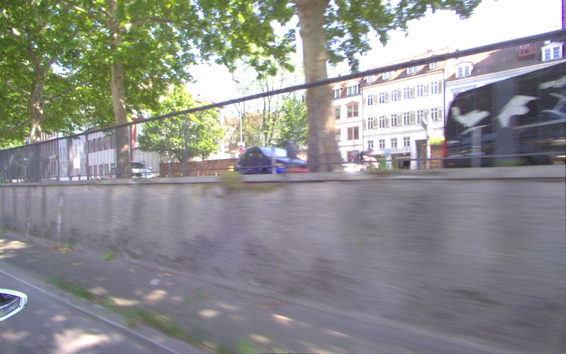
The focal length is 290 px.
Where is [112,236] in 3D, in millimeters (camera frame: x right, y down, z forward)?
(-3142, 950, 5328)

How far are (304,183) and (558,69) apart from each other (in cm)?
228

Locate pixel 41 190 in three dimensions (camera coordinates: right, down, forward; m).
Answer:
(-6.00, 0.19, 7.18)

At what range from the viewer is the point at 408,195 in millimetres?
2643

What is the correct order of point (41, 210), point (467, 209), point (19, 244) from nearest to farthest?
1. point (467, 209)
2. point (19, 244)
3. point (41, 210)

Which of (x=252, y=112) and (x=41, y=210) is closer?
(x=252, y=112)

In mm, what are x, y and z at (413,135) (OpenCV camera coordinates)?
(17981, -6295, 40113)

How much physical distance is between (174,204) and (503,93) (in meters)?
4.11

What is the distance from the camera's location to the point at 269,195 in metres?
3.49

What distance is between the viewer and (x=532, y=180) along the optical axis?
7.18 ft

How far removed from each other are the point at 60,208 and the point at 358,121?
42.9 m

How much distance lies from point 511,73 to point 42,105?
2278cm

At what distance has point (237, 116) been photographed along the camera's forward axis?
3.90 metres

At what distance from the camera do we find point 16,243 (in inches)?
264

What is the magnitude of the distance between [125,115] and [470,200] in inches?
504

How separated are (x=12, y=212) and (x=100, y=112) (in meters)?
17.8

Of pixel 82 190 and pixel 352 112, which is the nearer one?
pixel 352 112

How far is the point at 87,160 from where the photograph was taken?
6.19 m

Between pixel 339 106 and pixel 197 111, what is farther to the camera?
pixel 197 111

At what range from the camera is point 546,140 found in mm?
6653

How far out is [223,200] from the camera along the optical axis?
3.89 meters

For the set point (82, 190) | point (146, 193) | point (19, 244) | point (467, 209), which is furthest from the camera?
point (19, 244)

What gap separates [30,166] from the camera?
7.99 metres
